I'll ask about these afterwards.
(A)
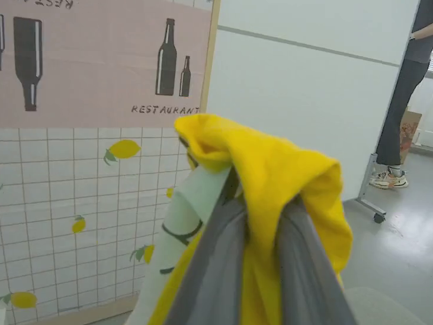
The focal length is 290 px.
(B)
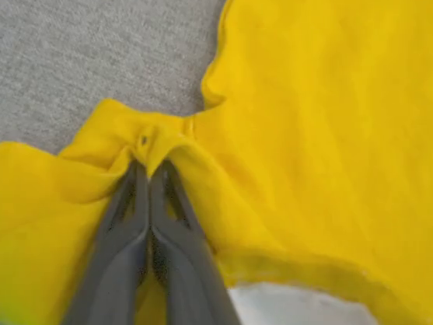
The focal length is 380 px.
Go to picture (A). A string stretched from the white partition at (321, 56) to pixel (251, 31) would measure 35.6 cm.
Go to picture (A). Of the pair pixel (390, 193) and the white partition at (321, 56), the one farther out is pixel (390, 193).
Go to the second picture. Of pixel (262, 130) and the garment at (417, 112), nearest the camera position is pixel (262, 130).
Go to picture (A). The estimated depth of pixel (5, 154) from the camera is 64.3 cm.
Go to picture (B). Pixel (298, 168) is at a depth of 12.4 cm.
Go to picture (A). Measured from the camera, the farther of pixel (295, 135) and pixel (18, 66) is pixel (295, 135).
